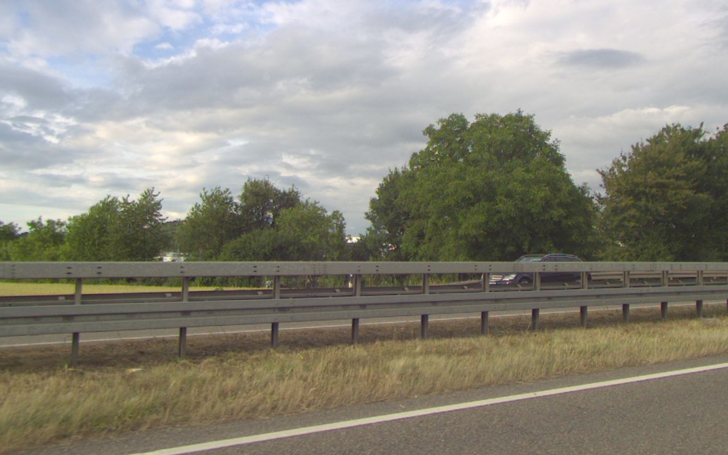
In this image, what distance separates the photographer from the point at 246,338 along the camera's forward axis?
8761 millimetres

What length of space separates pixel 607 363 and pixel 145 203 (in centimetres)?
6392

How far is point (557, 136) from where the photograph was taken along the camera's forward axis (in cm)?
3959

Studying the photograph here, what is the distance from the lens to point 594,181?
116ft

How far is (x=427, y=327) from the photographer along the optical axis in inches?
413

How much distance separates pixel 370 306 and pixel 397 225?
34674mm

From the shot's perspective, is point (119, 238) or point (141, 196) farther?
point (141, 196)

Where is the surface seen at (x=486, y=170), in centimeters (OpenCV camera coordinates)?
(682, -309, 3383)

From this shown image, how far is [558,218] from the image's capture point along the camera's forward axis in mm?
34402

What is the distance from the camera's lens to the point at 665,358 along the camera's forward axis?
7.63 metres

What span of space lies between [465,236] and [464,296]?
26258mm

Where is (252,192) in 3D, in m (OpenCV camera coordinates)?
(-13.34, -3.96, 70.92)

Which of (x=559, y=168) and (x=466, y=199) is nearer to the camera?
(x=559, y=168)

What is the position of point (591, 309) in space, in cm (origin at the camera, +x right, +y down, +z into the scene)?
(499, 174, 1330)

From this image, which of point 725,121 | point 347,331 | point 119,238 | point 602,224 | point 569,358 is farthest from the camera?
point 119,238

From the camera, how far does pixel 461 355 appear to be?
23.9 ft

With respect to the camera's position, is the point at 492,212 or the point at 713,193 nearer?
the point at 492,212

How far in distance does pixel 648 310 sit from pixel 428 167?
77.2ft

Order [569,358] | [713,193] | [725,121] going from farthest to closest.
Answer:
1. [725,121]
2. [713,193]
3. [569,358]

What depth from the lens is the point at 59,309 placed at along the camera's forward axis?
6.62 meters

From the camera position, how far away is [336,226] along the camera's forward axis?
59.4 m

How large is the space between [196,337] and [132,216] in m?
59.6

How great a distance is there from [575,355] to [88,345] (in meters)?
6.34
